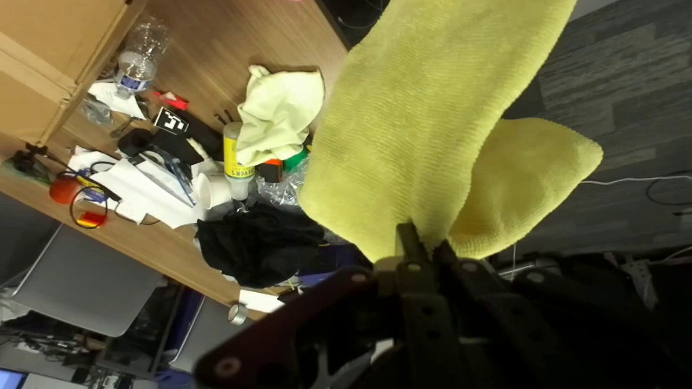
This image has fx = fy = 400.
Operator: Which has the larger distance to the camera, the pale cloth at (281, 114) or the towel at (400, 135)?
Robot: the pale cloth
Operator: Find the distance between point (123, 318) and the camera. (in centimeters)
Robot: ~163.4 cm
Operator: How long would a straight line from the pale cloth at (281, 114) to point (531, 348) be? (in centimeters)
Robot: ~77.7 cm
